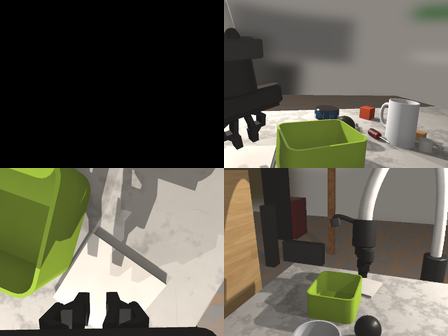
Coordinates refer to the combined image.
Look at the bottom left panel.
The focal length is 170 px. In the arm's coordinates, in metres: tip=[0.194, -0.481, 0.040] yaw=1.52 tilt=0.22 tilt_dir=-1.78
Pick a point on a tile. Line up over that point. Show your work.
Tile: pixel (107, 276)
Spot straight below the gripper: (105, 289)
Error right in the image: about 0.003 m
Error up in the image: about 0.016 m
Image right, in the arm's axes = (cos(yaw), sin(yaw)) = (cos(1.52), sin(1.52)) = (0.051, 0.999)
Image up, in the arm's axes = (-sin(yaw), cos(yaw)) = (-0.999, 0.051)
Move = error right * image right + error up * image up = 0.003 * (0.051, 0.999) + 0.016 * (-0.999, 0.051) = (-0.016, 0.004) m
New position = tip + move = (0.194, -0.481) + (-0.016, 0.004) = (0.178, -0.477) m
Distance to move = sqrt((-0.016)^2 + 0.004^2) = 0.016 m
Already lined up (within 0.02 m)? 0.016 < 0.02, so yes
